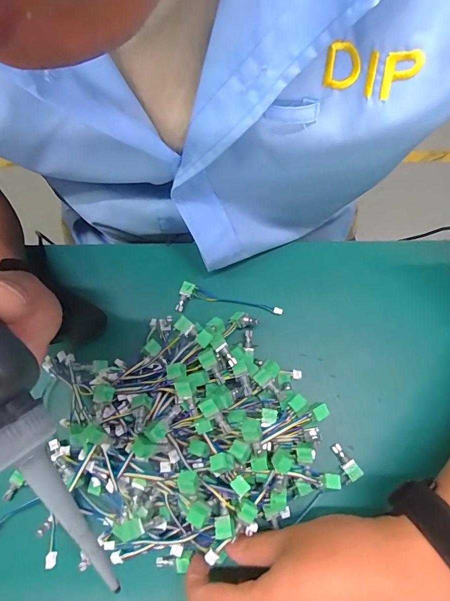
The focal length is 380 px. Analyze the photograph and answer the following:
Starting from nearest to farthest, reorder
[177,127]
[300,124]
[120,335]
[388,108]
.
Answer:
[388,108] < [300,124] < [177,127] < [120,335]

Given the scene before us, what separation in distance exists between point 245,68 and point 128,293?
0.229 m

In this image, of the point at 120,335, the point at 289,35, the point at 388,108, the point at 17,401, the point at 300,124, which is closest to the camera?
the point at 17,401

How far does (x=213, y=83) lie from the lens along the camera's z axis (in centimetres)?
20.4

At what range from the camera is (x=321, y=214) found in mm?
344

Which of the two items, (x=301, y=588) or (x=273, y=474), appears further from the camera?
(x=273, y=474)

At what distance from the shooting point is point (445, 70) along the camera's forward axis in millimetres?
176

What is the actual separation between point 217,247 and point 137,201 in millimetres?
82

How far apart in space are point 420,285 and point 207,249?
20.4 cm

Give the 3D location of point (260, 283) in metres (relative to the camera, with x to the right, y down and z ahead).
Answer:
(0.034, -0.017, 0.369)

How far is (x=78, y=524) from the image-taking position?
15.6 cm

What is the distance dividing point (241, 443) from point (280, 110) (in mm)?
215

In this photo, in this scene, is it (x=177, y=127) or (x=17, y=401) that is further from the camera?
(x=177, y=127)

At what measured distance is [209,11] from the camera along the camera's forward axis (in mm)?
202

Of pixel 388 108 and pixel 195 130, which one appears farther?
pixel 195 130

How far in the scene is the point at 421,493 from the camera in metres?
0.223

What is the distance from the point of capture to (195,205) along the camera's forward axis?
0.303m

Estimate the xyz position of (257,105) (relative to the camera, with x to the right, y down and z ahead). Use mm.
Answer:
(17, -105, 204)

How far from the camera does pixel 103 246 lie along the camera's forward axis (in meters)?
0.366

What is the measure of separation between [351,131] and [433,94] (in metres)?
0.042

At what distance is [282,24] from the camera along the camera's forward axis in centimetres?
17.1

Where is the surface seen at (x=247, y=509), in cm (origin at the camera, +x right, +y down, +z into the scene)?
(1.5, 14.2, 25.7)

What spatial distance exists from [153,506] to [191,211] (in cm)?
22.3
